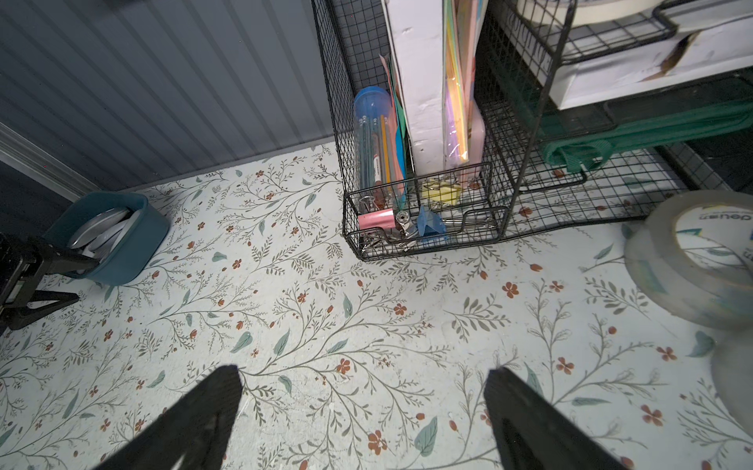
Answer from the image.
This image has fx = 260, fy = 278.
alignment offset from the gripper axis to the storage box seen at (655, 59) ... 22.3cm to the right / 10.7cm up.
the storage box seen at (655, 59) camera range ... 20.4cm.
